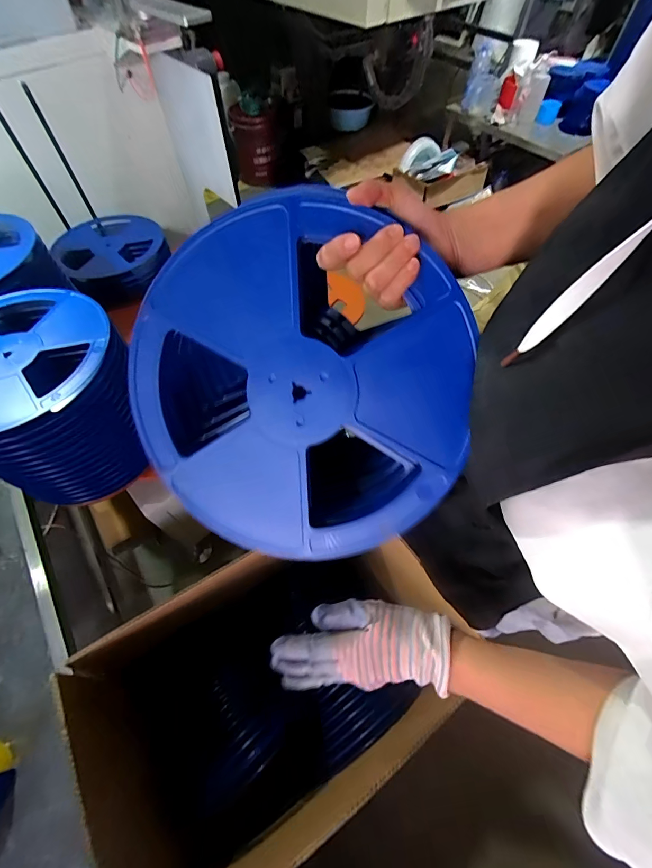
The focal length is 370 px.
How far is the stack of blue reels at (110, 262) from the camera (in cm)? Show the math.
Edges: (50, 252), (170, 252)
Actual span ≈ 37.3 cm
Span in the image = 170 - 50 = 120 px
Distance from the camera = focal length * actual span / span in the image = 370 * 37.3 / 120 = 115.0 cm
